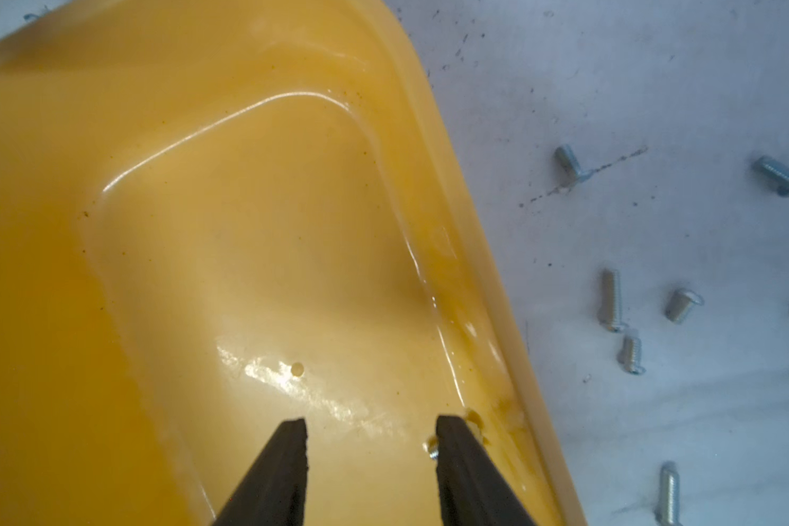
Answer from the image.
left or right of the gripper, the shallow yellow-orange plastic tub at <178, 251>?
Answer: left
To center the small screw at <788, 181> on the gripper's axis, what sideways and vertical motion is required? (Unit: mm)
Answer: right 161, up 44
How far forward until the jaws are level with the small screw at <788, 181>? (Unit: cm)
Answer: 7.0
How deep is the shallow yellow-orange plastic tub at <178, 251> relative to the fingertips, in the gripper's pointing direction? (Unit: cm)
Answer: 7.8
